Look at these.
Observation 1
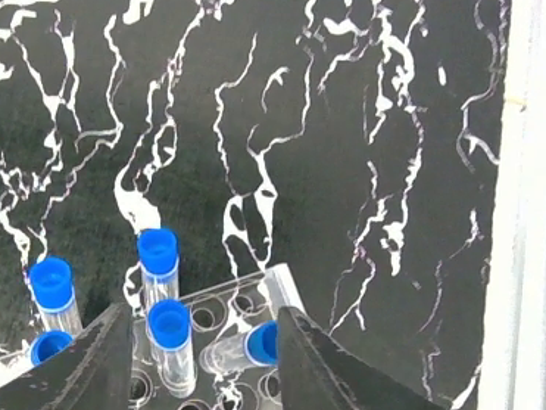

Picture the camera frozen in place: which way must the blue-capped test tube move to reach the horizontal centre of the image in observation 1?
right
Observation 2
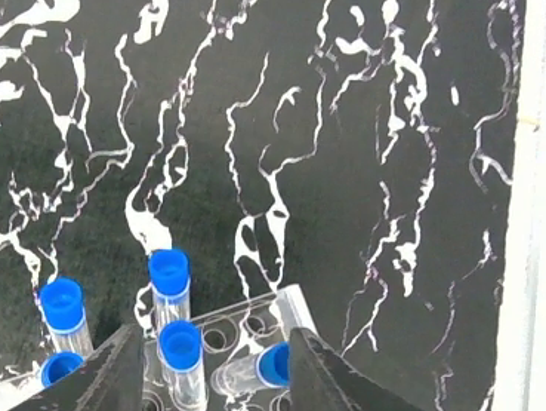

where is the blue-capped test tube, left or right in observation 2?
left
